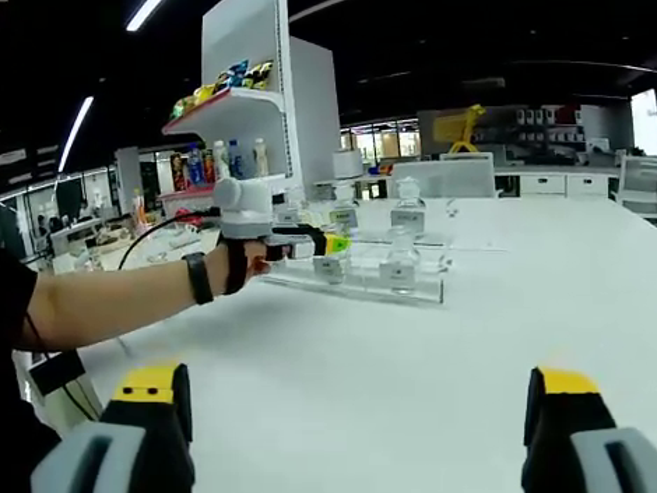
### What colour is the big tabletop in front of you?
The big tabletop is white.

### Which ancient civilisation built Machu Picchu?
The Inca

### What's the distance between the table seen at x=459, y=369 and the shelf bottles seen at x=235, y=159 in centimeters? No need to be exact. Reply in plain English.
Best guess: 141 cm.

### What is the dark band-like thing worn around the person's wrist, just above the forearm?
It is a dark wristband or watch strap.

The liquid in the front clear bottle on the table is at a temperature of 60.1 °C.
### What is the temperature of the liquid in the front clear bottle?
The liquid in the front clear bottle is at 60.1 °C.

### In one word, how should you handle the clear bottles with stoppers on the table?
Gently

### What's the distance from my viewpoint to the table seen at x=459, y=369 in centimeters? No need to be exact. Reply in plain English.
24 cm or so.

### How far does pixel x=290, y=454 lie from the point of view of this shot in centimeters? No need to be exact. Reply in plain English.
I'd estimate 18 cm.

